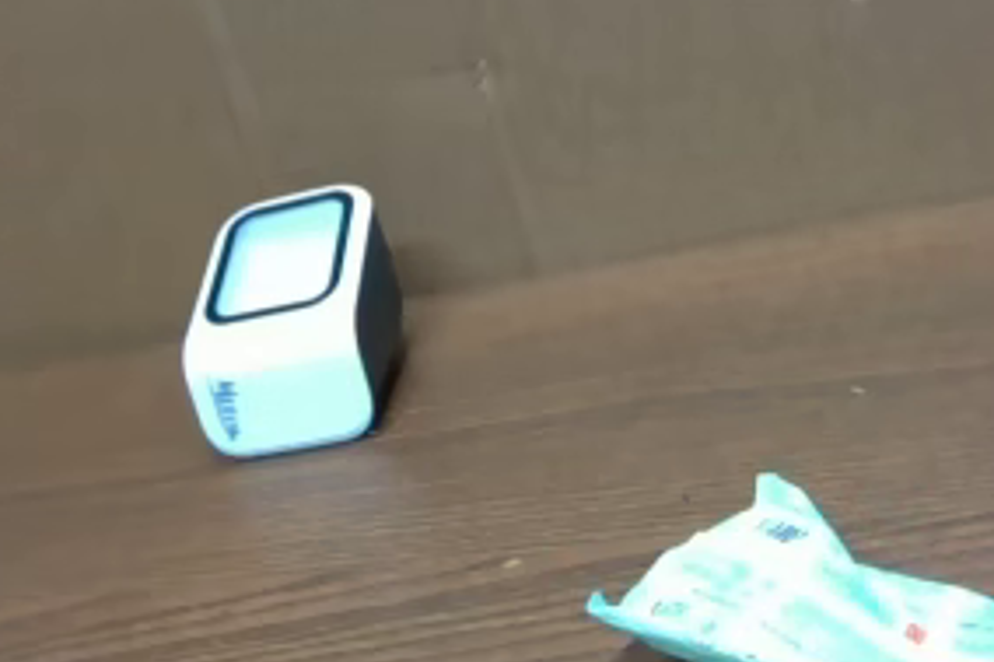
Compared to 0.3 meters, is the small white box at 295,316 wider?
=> nope
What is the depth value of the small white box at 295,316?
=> about 530 millimeters
